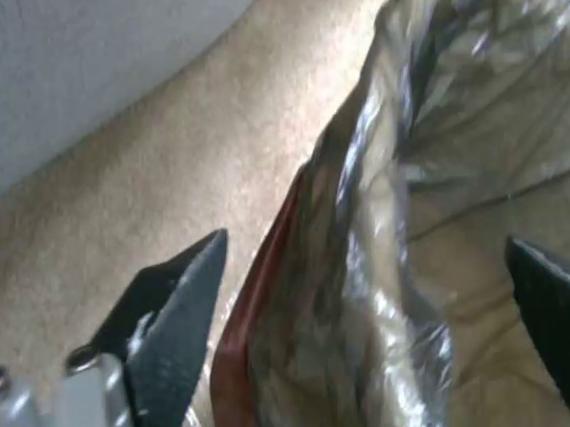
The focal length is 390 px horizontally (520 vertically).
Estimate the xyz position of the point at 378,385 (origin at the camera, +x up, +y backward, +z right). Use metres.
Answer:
(-0.026, -0.077, 0.019)

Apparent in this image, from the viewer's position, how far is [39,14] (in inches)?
8.73

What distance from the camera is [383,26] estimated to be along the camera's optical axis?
0.127m

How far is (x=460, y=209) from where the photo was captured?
0.274 metres

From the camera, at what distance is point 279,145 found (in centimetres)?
42.2

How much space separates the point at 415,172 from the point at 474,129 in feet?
0.137

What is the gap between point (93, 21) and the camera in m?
0.259

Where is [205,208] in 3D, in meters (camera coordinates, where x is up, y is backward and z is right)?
(0.003, -0.361, -0.070)

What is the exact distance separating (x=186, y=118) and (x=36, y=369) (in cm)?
19.8

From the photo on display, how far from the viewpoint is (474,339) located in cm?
29.8

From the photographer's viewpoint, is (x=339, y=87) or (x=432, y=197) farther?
(x=339, y=87)

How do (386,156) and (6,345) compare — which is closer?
(386,156)

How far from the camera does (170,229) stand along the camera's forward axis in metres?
0.340

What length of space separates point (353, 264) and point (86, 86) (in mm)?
267

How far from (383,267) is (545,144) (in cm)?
18.7

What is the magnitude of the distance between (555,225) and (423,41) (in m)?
0.169

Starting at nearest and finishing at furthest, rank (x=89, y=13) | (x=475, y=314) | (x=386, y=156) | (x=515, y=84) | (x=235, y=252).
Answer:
(x=386, y=156) < (x=515, y=84) < (x=89, y=13) < (x=475, y=314) < (x=235, y=252)

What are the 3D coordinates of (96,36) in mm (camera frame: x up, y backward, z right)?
(85, -269, -120)

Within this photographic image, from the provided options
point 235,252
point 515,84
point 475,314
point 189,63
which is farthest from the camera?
point 189,63

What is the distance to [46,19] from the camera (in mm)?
227

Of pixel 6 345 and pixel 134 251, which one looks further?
pixel 134 251

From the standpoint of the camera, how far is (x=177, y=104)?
1.269ft

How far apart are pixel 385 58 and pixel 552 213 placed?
0.609 feet
